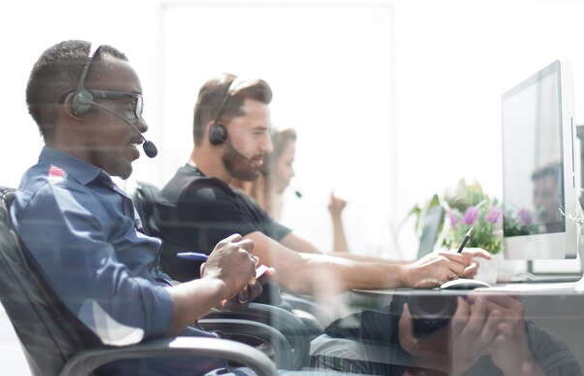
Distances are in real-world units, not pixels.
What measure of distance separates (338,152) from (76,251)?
0.70 meters

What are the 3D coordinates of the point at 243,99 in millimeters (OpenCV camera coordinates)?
(-112, -203, 1771)

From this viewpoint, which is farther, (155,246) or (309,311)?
(309,311)

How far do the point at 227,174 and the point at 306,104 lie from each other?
0.84ft

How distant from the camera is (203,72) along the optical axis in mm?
1716

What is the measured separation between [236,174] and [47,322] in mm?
688

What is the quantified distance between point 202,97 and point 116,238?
51 cm

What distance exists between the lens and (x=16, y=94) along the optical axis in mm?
1537

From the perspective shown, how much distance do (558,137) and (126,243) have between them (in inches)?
40.8

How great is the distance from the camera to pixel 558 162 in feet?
5.87

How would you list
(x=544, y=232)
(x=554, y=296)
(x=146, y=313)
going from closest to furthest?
(x=146, y=313)
(x=554, y=296)
(x=544, y=232)

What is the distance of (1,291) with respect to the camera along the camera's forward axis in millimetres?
1247

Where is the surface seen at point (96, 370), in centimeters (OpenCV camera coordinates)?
(-33, 31, 130)

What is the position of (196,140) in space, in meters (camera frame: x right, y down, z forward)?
(-0.21, -0.11, 1.72)

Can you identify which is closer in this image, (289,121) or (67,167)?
(67,167)

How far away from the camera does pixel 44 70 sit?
4.87ft

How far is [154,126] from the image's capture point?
1592mm

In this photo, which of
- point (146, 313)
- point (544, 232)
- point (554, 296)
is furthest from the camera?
point (544, 232)

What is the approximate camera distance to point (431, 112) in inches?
71.2

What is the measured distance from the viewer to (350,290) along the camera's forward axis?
185cm

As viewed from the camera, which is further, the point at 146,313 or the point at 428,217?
the point at 428,217

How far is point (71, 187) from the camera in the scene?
1303 millimetres

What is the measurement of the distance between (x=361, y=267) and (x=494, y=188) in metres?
0.39
